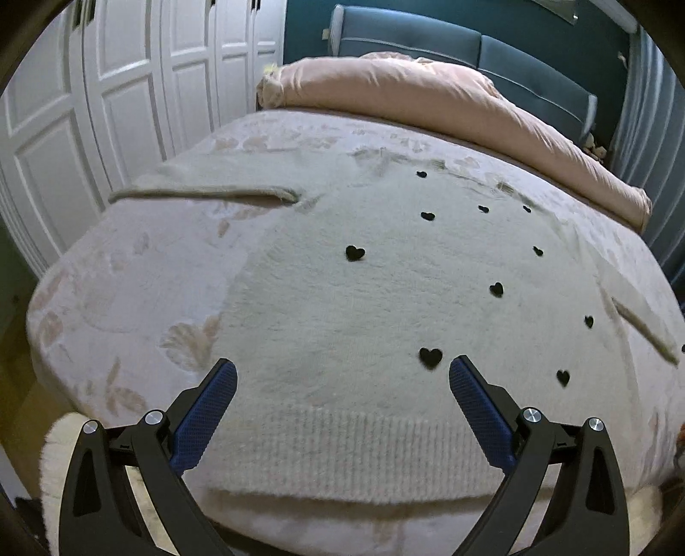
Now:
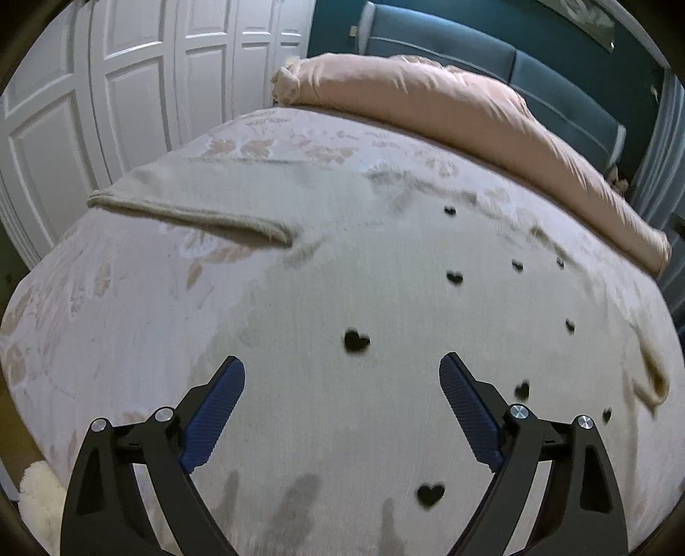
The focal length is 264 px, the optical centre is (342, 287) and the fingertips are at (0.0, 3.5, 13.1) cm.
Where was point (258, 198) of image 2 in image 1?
[266, 175]
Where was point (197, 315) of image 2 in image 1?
[230, 251]
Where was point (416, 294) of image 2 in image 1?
[398, 226]
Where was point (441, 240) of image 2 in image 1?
[415, 193]
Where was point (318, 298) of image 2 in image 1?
[323, 230]
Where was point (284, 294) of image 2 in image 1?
[296, 231]
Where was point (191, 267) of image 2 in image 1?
[220, 224]
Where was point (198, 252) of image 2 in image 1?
[224, 214]
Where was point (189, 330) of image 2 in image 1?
[225, 263]
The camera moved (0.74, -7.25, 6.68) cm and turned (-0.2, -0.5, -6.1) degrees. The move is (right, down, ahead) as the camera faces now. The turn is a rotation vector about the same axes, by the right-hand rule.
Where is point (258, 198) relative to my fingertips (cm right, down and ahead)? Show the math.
Match in image 1: (266, 175)
Lens distortion: too large to triangulate
Estimated depth ≈ 29.0 cm
Right of the camera ≈ -10.0 cm
Down from the camera ≈ -10.5 cm
From the fingertips = (right, down, depth) - fingertips = (-10.0, -10.5, 29.0) - (0.0, 3.5, 13.1) = (-10.0, -14.0, 15.9) cm
Is that point where the fingertips would close? no
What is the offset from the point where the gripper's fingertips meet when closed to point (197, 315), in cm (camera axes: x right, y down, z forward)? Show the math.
Match in image 1: (230, 251)
Lens distortion: too large to triangulate
Estimated depth ≈ 18.4 cm
Right of the camera ≈ -11.4 cm
Down from the camera ≈ 2.2 cm
From the fingertips = (right, down, depth) - fingertips = (-11.4, 2.2, 18.4) - (0.0, 3.5, 13.1) = (-11.4, -1.3, 5.3) cm
Is that point where the fingertips would close? no
